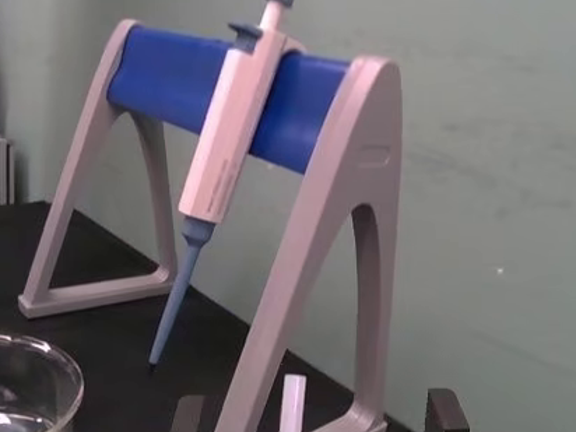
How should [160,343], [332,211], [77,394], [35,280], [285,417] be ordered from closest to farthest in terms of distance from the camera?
[285,417], [77,394], [332,211], [160,343], [35,280]

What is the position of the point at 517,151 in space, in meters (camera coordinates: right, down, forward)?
(0.261, -0.073, 0.624)

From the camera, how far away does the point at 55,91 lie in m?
1.432

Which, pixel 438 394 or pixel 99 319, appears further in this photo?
pixel 99 319

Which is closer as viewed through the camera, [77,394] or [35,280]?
[77,394]

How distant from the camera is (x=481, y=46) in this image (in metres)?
0.639

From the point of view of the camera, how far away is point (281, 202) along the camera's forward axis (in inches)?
34.63

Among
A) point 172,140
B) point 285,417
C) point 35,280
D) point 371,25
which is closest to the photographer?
point 285,417

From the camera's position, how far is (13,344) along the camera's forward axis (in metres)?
0.260

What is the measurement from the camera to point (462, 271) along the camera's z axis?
68.8 centimetres

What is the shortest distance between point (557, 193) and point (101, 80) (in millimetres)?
482

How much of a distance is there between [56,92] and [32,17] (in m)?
0.240

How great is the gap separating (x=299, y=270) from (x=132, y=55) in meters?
0.275

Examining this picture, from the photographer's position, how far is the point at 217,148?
0.326 m

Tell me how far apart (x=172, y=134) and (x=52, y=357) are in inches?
33.58

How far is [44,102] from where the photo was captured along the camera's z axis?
1.488 meters

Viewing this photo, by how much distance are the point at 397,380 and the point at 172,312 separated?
1.677 ft

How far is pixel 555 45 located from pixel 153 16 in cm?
78.0

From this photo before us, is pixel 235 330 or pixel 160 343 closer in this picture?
pixel 160 343

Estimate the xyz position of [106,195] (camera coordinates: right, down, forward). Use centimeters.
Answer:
(-42.7, -4.9, 129.4)

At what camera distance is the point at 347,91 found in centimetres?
29.1

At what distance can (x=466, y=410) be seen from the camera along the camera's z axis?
70.2 centimetres

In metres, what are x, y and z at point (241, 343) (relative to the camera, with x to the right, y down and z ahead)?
(-0.044, 0.119, 0.513)
